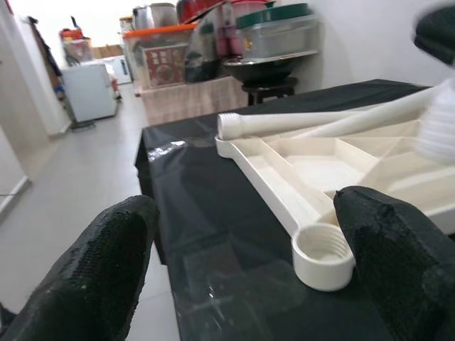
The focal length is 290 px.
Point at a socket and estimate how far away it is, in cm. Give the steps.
Position in the image: (322, 255)
Edges: (311, 225), (333, 291)
Size in pixels = √((333 − 311)² + (291 − 225)²) = 70 px
True size ≈ 6.2 cm
Depth = focal length × true size / size in pixels = 290 × 6.2 / 70 = 25.7 cm
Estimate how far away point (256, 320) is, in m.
0.24
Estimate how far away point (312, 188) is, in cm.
36.3
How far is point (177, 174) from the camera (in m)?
0.52
